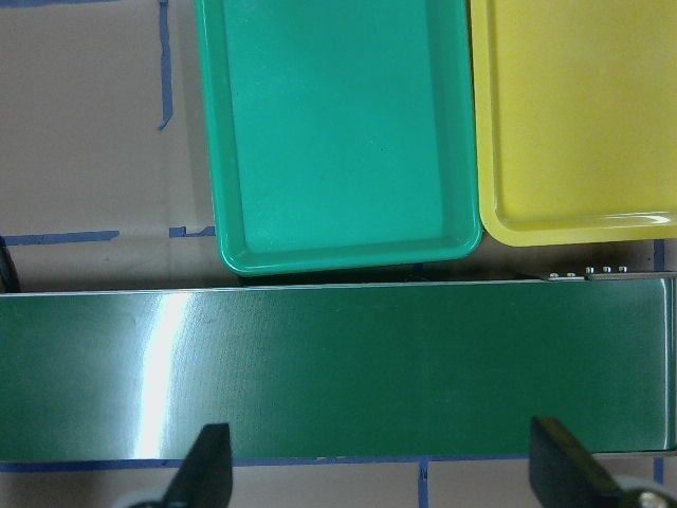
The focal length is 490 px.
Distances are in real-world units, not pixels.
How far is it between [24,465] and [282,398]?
0.308 m

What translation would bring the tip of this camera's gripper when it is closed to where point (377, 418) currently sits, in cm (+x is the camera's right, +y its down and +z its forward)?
(2.0, 8.5, 26.6)

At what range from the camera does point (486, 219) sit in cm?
45.6

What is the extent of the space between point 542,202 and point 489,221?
6.8 centimetres

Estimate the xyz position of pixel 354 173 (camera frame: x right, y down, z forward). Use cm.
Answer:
(1.4, -8.0, 48.4)

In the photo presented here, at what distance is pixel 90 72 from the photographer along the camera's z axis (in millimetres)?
490

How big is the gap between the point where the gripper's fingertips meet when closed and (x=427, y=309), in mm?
268

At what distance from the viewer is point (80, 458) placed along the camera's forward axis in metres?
0.436

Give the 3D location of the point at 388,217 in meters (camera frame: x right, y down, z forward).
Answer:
(0.047, -0.036, 0.486)

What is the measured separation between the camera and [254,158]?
0.486m

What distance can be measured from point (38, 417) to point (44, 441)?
0.023 m

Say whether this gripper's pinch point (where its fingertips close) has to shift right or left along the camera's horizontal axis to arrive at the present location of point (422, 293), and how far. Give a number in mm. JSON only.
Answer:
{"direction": "right", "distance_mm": 58}

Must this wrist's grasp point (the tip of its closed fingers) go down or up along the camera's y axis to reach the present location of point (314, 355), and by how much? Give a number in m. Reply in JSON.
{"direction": "down", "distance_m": 0.030}

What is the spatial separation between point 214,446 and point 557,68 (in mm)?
478

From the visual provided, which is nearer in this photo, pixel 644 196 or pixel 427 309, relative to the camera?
pixel 427 309

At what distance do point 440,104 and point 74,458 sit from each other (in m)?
0.469

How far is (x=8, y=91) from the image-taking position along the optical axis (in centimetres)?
49.3

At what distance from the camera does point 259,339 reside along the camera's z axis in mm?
427

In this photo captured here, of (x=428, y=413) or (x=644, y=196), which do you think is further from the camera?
(x=644, y=196)

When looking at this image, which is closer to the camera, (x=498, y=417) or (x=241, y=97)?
(x=498, y=417)

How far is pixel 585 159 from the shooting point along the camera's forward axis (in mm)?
477

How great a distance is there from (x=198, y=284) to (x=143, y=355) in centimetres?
9.3

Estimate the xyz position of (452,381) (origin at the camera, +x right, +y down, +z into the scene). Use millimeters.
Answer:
(96, 109, 423)

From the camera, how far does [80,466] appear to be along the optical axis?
509 mm

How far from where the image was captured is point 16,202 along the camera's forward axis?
500 millimetres
